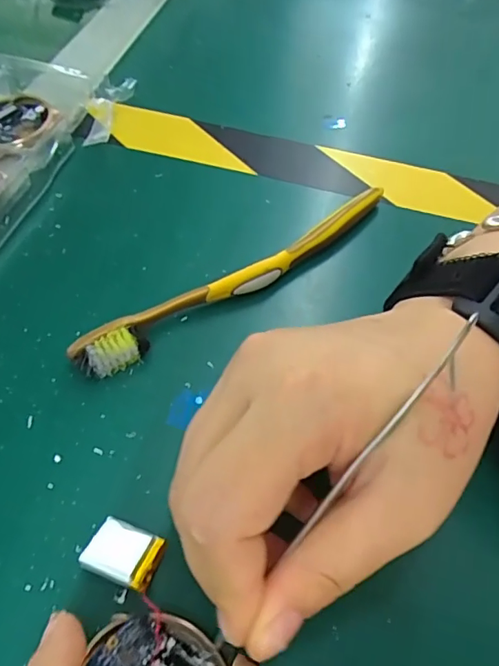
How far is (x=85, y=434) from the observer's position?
0.19 m

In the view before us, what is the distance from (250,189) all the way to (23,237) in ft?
0.40

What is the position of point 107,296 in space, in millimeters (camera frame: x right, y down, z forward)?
(-65, -17, 233)

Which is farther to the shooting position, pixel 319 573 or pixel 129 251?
pixel 129 251

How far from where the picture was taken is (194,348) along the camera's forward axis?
22.1 cm

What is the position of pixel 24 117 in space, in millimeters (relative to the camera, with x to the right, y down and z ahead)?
(-132, -126, 295)

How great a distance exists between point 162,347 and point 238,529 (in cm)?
11.3

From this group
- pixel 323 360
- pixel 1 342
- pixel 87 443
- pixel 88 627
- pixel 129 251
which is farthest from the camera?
pixel 129 251

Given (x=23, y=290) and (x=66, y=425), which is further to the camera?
(x=23, y=290)

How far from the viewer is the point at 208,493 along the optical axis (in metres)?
0.12

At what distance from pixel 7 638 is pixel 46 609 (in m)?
0.01

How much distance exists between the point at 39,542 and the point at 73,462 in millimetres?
29

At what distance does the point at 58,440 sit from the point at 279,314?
111mm

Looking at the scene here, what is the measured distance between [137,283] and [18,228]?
0.227 ft

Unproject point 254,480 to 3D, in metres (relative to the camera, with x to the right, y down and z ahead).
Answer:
(0.001, 0.036, 0.122)

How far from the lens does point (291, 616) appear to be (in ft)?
0.43

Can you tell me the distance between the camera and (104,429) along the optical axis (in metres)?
0.20

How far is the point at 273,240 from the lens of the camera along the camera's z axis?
26.4cm

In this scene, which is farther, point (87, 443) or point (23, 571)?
point (87, 443)

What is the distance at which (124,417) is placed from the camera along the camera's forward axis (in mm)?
199

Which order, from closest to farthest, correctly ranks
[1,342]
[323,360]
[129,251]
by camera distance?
[323,360], [1,342], [129,251]

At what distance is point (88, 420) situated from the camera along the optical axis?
197 millimetres

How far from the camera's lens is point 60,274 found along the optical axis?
0.782ft
